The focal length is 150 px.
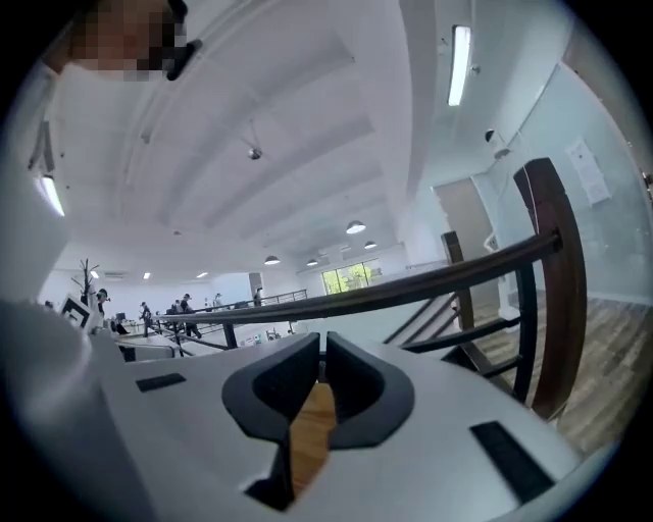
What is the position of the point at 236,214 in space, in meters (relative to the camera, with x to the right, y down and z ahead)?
(-2.885, -1.426, 4.437)

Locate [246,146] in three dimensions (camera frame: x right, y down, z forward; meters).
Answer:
(-1.540, -2.170, 2.388)

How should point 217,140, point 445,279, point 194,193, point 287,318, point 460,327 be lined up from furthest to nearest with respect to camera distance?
point 194,193 > point 217,140 > point 460,327 > point 287,318 > point 445,279

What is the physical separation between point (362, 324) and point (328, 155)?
3.454m

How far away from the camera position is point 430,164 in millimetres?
2556

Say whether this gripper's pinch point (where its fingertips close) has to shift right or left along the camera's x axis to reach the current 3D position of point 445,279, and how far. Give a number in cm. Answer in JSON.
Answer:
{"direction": "right", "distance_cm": 36.4}

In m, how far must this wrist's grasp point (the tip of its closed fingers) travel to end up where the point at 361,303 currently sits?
0.423

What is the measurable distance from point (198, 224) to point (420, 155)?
240.20 inches

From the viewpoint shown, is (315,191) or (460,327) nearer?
(460,327)

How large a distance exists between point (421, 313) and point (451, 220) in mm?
1995

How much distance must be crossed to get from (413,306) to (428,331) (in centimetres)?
38.1

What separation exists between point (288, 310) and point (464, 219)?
342.5 centimetres

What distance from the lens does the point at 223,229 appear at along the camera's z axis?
5.041 meters

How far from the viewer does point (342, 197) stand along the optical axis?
4.735m

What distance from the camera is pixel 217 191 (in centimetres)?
326.0

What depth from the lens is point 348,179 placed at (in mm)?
4022

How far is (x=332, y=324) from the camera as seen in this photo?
2.145 metres

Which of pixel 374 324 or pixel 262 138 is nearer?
pixel 374 324

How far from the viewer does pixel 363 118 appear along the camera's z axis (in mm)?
2333

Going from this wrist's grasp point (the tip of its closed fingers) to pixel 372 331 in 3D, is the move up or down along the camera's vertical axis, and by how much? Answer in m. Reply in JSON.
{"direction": "down", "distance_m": 0.909}

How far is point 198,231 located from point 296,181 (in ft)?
13.093

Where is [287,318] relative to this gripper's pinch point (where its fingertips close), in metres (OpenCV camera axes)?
(-0.161, 0.199, 0.517)

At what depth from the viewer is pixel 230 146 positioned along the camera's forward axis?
2247 mm

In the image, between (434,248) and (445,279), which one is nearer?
(445,279)

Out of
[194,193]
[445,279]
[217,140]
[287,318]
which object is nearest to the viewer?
[445,279]

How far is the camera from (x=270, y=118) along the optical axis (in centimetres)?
200.4

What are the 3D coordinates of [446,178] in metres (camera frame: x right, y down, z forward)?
(2.390, -1.610, 2.442)
